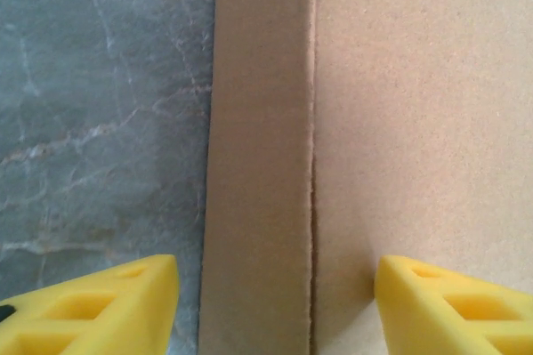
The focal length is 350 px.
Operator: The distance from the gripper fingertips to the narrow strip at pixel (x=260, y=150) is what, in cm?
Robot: 3.3cm
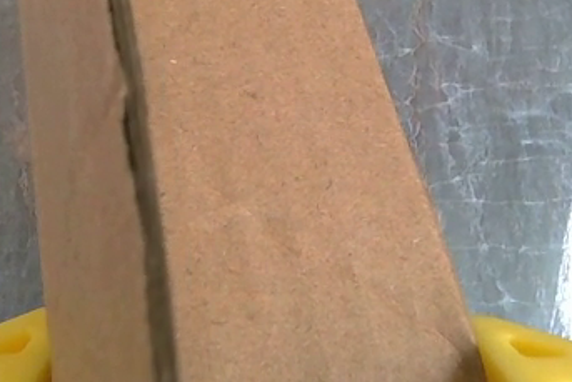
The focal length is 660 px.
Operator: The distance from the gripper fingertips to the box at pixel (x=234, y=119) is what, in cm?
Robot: 3.5cm
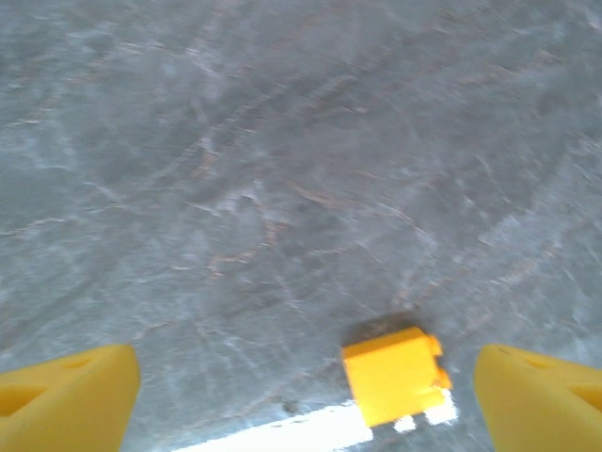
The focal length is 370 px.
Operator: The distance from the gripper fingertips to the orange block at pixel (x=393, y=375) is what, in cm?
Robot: 8.2cm
